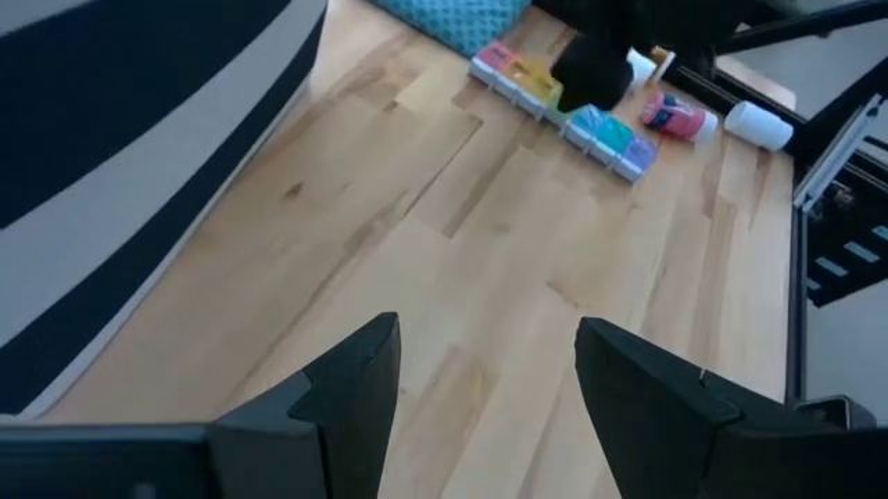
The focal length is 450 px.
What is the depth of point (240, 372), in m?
0.28
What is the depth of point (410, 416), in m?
0.29
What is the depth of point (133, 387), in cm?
25.9
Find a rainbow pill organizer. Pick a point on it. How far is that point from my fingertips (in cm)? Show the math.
Where the fingertips would meet: pixel (489, 331), depth ≈ 11.0 cm
Rainbow pill organizer: pixel (519, 78), depth ≈ 49.4 cm
Forward = object depth − fingertip depth = 49.4 − 11.0 = 38.4 cm
Right of the fingertips ≈ 6.9 cm
Down from the fingertips ≈ -21.2 cm
Total distance = √(forward² + right² + down²) = √(38.4² + 6.9² + (-21.2)²) = 44.4 cm
